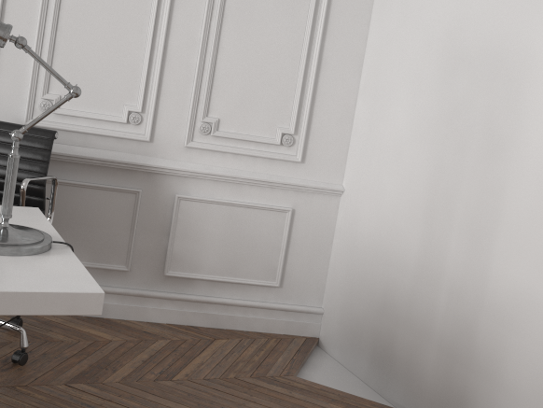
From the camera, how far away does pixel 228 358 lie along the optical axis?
385 centimetres

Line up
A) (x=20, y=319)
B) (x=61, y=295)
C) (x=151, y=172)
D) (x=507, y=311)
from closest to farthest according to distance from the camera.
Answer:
1. (x=61, y=295)
2. (x=507, y=311)
3. (x=20, y=319)
4. (x=151, y=172)

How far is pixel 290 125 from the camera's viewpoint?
4093 millimetres

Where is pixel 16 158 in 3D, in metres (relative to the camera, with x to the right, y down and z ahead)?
(-0.71, -0.13, 2.31)

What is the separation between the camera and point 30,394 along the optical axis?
3177mm

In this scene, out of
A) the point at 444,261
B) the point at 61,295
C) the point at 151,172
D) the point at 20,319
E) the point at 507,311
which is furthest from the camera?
the point at 151,172

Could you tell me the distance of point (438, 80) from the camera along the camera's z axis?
3.56 metres

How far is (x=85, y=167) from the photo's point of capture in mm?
3967

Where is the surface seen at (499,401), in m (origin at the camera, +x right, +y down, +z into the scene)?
(0.85, 0.73, 3.14)

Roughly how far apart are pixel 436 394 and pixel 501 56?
140cm

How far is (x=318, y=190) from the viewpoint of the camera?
4.18m

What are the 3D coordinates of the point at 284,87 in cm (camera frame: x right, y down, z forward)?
(6, -58, 406)

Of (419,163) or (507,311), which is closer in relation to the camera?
(507,311)

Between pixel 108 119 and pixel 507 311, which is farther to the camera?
pixel 108 119

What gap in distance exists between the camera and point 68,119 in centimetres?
391

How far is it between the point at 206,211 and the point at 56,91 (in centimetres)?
93

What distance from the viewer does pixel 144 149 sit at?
400 cm

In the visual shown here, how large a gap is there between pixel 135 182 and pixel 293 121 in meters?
0.83

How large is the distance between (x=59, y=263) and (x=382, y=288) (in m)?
1.95

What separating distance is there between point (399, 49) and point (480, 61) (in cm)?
58

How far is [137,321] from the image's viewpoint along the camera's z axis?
4.14 m

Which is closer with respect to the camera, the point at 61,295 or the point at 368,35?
the point at 61,295

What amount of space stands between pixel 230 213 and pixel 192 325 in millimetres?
592
